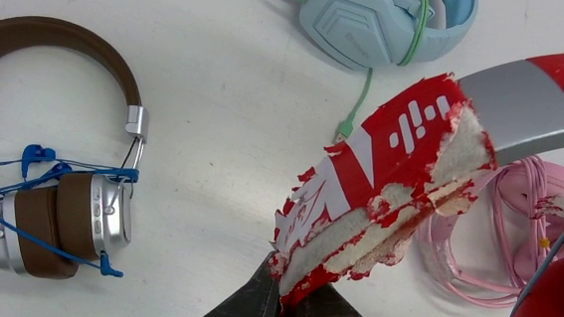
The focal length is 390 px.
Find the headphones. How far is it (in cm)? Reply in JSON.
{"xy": [363, 20], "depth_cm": 37.2}
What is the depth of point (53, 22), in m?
0.328
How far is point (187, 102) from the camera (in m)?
0.390
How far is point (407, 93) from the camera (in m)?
0.075
